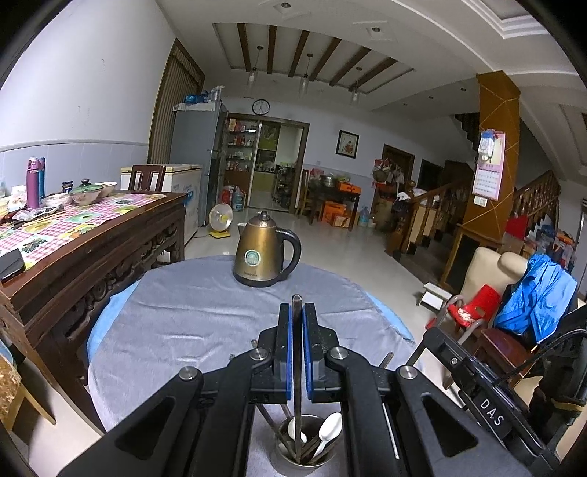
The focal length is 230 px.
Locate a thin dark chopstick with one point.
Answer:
(296, 367)

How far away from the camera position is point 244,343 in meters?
0.482

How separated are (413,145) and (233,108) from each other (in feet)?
14.654

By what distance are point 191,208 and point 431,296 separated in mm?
2779

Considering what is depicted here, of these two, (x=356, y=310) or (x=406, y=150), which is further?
(x=406, y=150)

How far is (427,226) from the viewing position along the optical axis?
3.218 meters

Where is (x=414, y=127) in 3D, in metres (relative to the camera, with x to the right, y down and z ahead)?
(3.096, -3.185, 4.521)

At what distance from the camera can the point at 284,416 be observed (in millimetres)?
324

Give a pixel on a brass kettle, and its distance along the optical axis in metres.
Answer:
(262, 255), 0.705 metres

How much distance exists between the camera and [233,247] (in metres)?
2.604

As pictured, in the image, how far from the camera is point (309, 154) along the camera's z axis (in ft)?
15.226

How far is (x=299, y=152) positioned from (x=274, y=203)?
4.427ft

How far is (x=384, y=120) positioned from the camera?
175.33 inches

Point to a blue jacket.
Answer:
(535, 297)

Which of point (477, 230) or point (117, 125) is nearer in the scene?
point (117, 125)

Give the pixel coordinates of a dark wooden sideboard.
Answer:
[91,249]

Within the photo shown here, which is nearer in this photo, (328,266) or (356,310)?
(356,310)

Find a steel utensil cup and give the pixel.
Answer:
(306, 453)

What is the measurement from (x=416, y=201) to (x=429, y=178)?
3.102 meters

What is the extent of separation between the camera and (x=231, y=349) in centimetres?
45.8

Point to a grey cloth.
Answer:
(183, 323)

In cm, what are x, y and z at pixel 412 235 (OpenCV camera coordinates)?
(188.9, -27.0, 322.1)

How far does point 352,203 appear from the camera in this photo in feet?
15.092
